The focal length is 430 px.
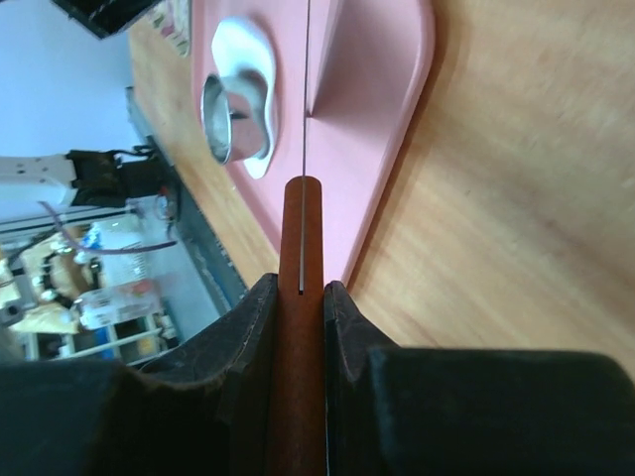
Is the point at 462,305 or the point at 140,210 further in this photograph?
the point at 140,210

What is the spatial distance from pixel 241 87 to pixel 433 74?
6.63 inches

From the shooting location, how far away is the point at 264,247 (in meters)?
0.409

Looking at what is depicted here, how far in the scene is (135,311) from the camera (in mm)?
1067

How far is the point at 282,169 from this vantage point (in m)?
0.336

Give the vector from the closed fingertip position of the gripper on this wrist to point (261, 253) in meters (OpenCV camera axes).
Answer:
(-0.050, -0.002, 0.270)

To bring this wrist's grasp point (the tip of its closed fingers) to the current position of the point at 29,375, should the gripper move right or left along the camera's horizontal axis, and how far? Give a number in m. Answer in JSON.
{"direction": "left", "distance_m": 0.018}

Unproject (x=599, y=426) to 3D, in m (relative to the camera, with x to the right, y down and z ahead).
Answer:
(0.021, 0.014, 0.031)

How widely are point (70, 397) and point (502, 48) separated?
176 mm

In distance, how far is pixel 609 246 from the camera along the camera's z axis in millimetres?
141

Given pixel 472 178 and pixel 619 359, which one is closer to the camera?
pixel 619 359

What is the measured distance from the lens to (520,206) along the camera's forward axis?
6.54 inches

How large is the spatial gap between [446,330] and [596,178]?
4.16 inches

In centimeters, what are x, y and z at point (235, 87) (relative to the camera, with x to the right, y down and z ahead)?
(-6.0, -11.1, 31.3)

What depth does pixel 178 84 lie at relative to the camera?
560 millimetres

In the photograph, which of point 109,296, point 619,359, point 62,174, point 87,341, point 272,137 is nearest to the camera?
point 619,359

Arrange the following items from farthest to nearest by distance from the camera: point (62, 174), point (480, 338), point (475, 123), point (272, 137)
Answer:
point (62, 174) → point (272, 137) → point (480, 338) → point (475, 123)

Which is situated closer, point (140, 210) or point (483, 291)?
point (483, 291)

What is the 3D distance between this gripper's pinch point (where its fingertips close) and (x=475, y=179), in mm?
90

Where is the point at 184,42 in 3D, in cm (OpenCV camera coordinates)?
(-15.0, -22.1, 47.7)

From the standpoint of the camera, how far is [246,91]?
1.027ft

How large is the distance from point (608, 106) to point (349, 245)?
0.165 metres

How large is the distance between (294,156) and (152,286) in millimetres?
899

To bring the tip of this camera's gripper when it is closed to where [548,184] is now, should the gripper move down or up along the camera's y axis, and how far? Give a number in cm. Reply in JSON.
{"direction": "up", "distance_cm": 3.7}

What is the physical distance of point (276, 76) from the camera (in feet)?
1.026

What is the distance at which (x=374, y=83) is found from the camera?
22.2cm

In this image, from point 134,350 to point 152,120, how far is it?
4.004 m
